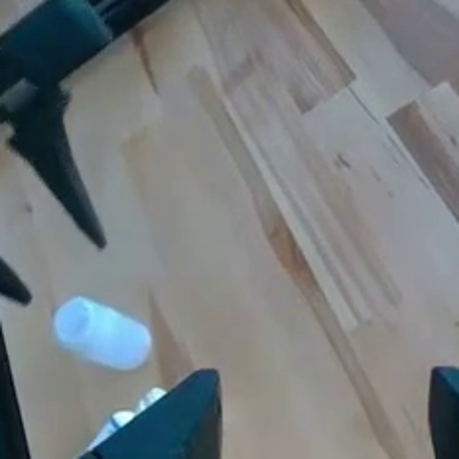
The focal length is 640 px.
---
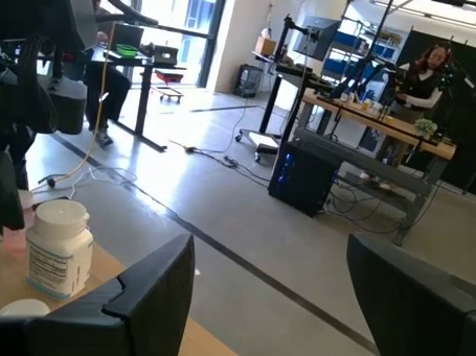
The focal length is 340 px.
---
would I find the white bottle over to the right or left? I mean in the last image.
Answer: left
